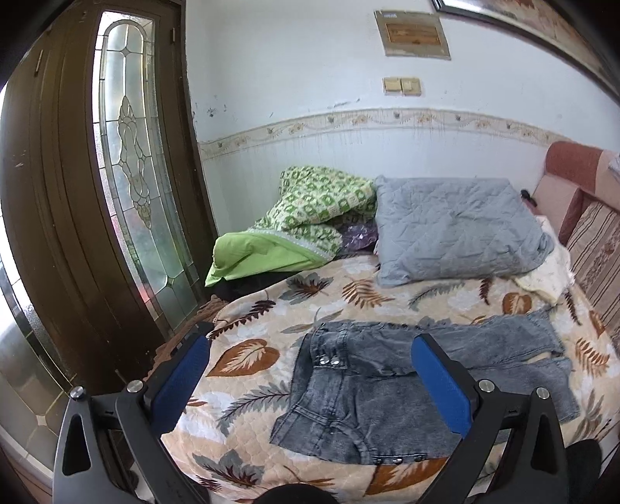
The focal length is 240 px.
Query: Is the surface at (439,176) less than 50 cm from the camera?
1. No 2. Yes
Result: 1
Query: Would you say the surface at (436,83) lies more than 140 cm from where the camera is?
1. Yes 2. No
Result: 2
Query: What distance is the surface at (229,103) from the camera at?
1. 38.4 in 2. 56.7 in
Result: 1
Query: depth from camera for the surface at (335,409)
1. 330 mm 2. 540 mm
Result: 1
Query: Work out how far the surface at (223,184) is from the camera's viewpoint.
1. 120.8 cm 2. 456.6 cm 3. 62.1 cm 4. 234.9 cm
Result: 1
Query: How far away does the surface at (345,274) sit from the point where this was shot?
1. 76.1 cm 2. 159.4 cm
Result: 1
